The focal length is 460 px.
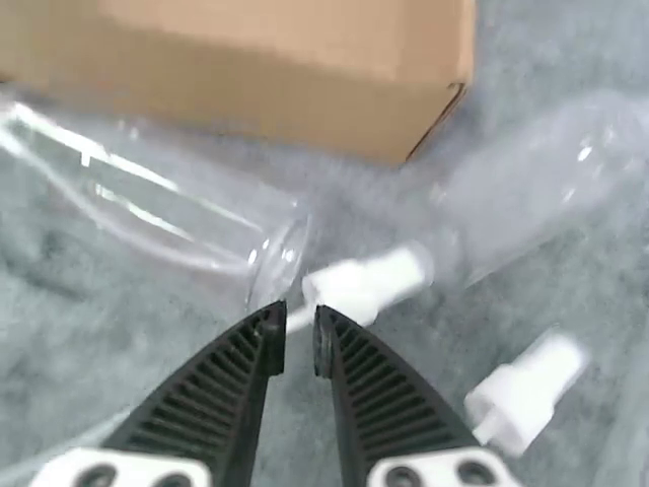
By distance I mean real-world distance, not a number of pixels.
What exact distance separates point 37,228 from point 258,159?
0.254 feet

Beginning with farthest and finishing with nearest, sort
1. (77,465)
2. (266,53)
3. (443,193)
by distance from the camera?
(443,193) > (266,53) > (77,465)

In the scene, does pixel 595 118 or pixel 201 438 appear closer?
pixel 201 438

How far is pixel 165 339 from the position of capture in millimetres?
150

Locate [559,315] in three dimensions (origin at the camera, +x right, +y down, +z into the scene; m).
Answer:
(0.085, 0.027, 0.174)

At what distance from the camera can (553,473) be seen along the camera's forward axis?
159mm

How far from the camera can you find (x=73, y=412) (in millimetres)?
141

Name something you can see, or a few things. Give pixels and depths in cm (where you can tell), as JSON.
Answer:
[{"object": "clear cylindrical bottle", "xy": [152, 214]}, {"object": "brown cardboard box", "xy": [274, 70], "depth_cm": 13.5}]

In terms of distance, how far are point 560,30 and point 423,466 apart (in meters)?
0.206

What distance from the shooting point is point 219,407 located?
0.092m

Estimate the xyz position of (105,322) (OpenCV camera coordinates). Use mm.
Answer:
(-74, 25, 149)

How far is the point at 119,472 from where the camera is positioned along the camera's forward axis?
72mm

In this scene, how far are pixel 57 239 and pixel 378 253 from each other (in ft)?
0.361

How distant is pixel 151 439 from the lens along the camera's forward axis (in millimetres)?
82

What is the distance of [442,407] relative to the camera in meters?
0.092

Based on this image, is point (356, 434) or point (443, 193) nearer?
point (356, 434)

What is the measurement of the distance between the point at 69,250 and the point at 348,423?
0.116 meters

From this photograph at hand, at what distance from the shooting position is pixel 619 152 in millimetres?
195
